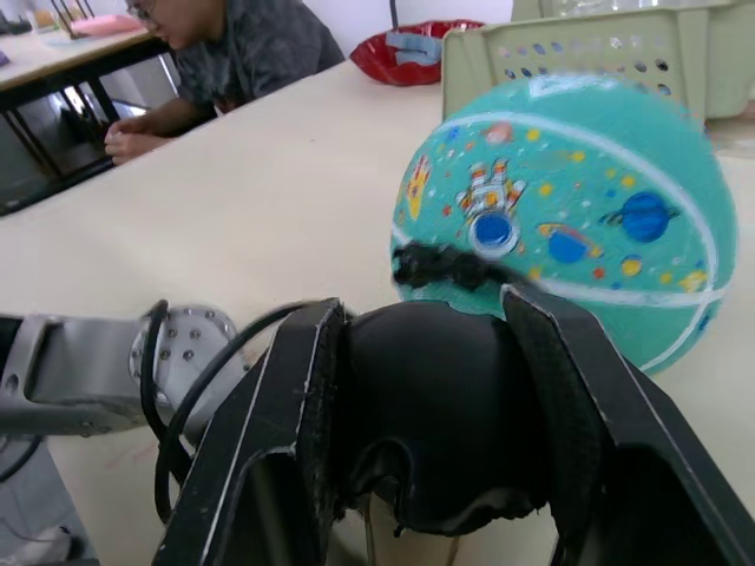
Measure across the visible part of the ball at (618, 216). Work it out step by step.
Real span ~ 15.5 cm
Edge pixels: (434, 131), (731, 269)
Apparent span = sqrt((731 - 434)**2 + (269 - 131)**2) = 327 px
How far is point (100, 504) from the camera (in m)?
0.282
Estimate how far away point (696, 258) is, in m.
0.192
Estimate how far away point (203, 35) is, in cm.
110.6
